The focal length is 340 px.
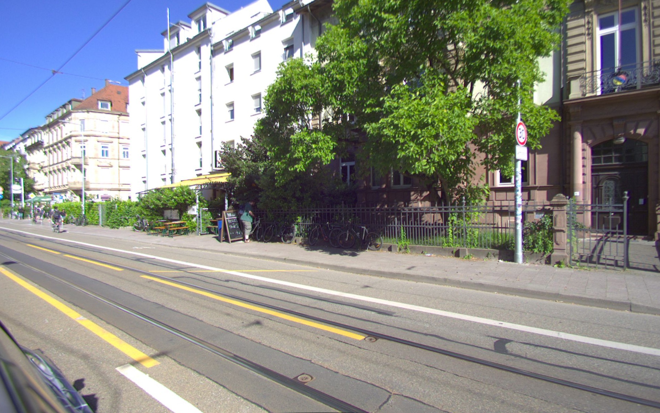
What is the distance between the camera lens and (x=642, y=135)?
11729mm

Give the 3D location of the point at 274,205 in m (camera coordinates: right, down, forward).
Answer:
(-2.13, 0.02, 14.62)

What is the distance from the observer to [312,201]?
14.5m

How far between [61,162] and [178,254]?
5886 centimetres

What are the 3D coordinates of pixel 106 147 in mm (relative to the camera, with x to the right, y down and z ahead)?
(-33000, -8464, 51773)

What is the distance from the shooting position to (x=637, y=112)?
11602mm

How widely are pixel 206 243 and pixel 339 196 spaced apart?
6.69 meters

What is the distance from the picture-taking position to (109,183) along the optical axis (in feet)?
171

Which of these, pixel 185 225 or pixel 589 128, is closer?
pixel 589 128

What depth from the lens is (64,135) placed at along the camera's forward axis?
179 feet

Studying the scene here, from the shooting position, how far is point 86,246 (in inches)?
572

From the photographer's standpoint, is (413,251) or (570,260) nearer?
(570,260)

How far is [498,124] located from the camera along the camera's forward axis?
9.68m

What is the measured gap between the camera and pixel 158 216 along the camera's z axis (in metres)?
21.1

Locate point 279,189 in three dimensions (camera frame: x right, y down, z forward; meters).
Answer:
(-1.86, -0.65, 14.21)

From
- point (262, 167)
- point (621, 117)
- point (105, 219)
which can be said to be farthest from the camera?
point (105, 219)

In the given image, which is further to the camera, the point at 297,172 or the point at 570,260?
the point at 297,172

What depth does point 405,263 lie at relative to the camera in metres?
9.24

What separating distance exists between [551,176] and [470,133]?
815cm

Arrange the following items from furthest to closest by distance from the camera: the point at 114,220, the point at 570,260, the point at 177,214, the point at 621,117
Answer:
the point at 114,220 → the point at 177,214 → the point at 621,117 → the point at 570,260

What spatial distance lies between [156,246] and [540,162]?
666 inches

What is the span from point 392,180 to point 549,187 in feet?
20.5

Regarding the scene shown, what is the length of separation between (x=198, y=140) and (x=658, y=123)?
28341 mm
